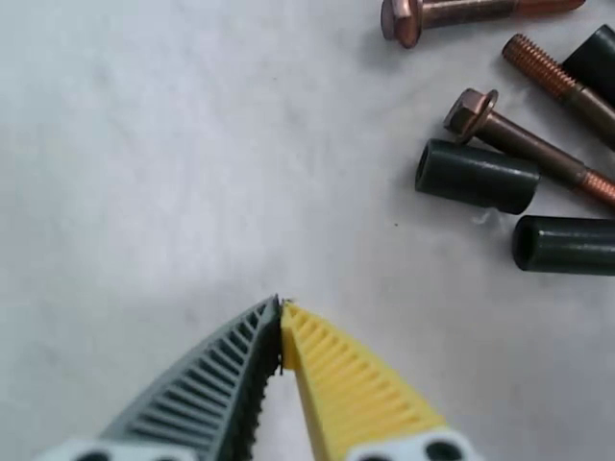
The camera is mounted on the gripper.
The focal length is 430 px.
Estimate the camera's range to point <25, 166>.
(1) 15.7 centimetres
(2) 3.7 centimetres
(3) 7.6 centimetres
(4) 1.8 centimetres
(1)
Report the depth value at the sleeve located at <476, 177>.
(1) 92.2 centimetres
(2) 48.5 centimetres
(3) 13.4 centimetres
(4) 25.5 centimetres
(3)
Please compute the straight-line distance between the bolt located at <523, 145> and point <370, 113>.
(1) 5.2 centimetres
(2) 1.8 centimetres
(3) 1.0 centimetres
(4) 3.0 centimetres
(1)
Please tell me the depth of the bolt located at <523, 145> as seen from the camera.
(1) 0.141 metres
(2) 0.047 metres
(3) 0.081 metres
(1)
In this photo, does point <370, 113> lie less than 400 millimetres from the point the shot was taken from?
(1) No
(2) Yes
(2)
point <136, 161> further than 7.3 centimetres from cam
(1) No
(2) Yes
(2)
